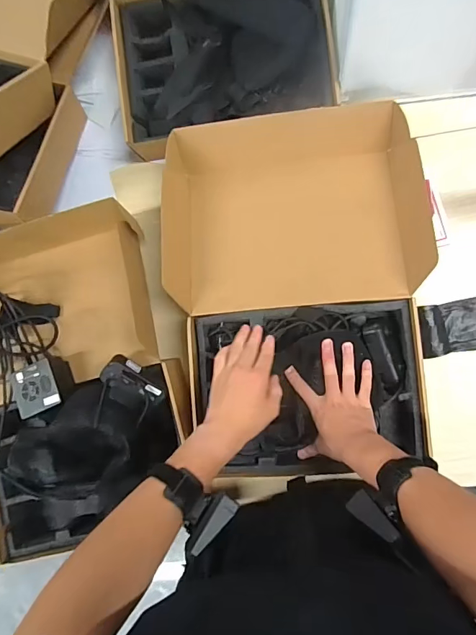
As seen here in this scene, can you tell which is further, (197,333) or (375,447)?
(197,333)

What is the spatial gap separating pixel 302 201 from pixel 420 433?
1.398ft

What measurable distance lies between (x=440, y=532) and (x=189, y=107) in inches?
26.77

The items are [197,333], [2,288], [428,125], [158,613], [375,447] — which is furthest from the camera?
[428,125]

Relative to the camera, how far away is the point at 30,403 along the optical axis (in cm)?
67.7

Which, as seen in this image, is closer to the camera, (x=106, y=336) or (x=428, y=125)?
(x=106, y=336)

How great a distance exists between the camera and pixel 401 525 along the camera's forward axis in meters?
0.448

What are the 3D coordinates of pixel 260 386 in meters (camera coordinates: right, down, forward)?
(0.030, 0.090, 0.540)

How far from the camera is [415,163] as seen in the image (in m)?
0.575

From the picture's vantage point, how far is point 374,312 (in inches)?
25.09

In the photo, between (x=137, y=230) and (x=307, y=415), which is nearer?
(x=307, y=415)

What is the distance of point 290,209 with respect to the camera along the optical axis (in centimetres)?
71.3

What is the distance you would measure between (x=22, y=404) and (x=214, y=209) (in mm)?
447

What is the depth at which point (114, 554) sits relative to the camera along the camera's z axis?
407 millimetres

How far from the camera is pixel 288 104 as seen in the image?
68.0 cm

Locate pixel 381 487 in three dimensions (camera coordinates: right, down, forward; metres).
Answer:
(0.169, 0.199, 0.483)

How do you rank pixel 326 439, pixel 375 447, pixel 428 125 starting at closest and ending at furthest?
pixel 375 447, pixel 326 439, pixel 428 125

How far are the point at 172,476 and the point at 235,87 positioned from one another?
600 mm

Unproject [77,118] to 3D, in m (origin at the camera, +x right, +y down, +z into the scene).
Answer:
(-0.293, -0.364, 0.748)

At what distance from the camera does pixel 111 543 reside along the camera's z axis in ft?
1.360

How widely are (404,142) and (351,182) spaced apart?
0.109 metres

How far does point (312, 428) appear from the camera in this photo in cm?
63.5

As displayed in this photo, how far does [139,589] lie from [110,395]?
0.308m
